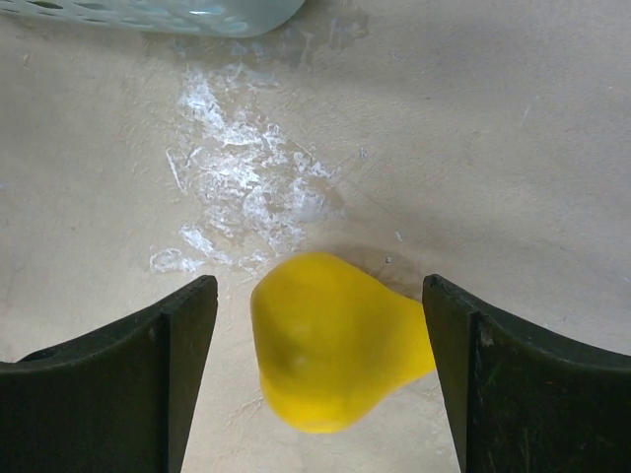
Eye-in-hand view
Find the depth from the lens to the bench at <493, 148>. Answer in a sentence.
In this image, the depth of the bench at <493, 148> is roughly 17.6 centimetres.

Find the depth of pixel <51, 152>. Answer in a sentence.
In this image, the depth of pixel <51, 152> is roughly 21.9 centimetres.

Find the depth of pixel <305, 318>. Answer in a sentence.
In this image, the depth of pixel <305, 318> is roughly 14.7 centimetres.

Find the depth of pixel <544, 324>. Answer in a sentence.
In this image, the depth of pixel <544, 324> is roughly 18.6 centimetres.

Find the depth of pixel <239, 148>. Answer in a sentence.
In this image, the depth of pixel <239, 148> is roughly 19.8 centimetres.

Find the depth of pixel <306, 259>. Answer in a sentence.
In this image, the depth of pixel <306, 259> is roughly 16.9 centimetres.

